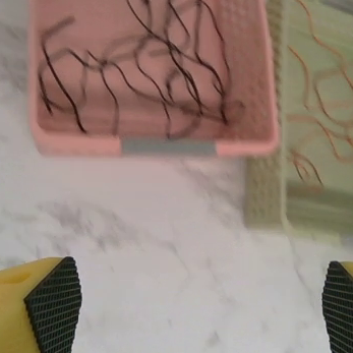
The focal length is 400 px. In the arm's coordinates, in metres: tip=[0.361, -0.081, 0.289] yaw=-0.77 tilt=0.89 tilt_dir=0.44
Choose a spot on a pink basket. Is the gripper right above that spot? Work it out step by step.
Pink basket: at (150, 147)
Where the gripper would land: (72, 278)
Offset right in the image ≈ 0.040 m
Offset up in the image ≈ 0.100 m
Image right, in the arm's axes = (cos(yaw), sin(yaw)) = (cos(-0.77), sin(-0.77)) = (0.718, -0.696)
Image up, in the arm's axes = (-sin(yaw), cos(yaw)) = (0.696, 0.718)
Move = offset right × image right + offset up × image up = 0.040 × (0.718, -0.696) + 0.100 × (0.696, 0.718) = (0.098, 0.044) m
Goal = tip + move = (0.361, -0.081) + (0.098, 0.044) = (0.459, -0.037) m
Distance to move = √(0.098² + 0.044²) = 0.107 m
Lined up (within 0.02 m)? 0.107 ≥ 0.02, so no
